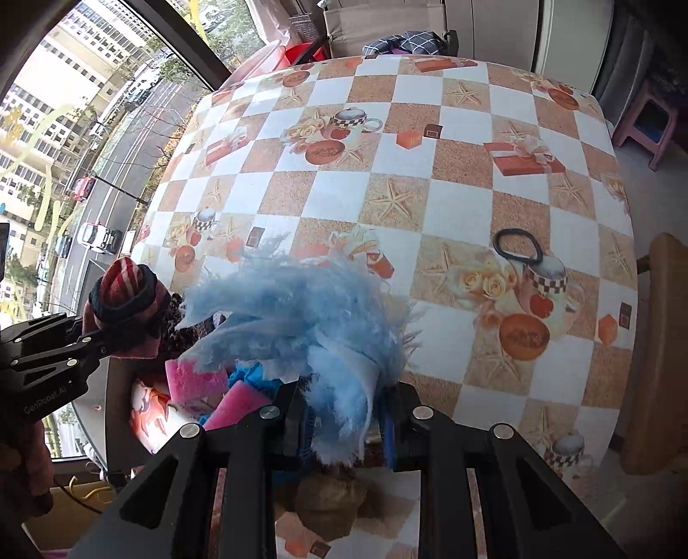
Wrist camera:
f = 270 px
Between the blue fluff @ [301, 318] and pixel [291, 205], the one closer to the camera is the blue fluff @ [301, 318].
Pixel [530, 441] sits 6.6 inches from the camera.
Pixel [172, 385] appears at a camera distance of 8.6 inches.
The z-distance from the camera to pixel [499, 350] is 7.8 inches.
Seen from the camera, pixel [203, 108] lies at a depth of 16.2 inches.
Pixel [203, 108] and the blue fluff @ [301, 318] sit about 23.5 inches from each other.
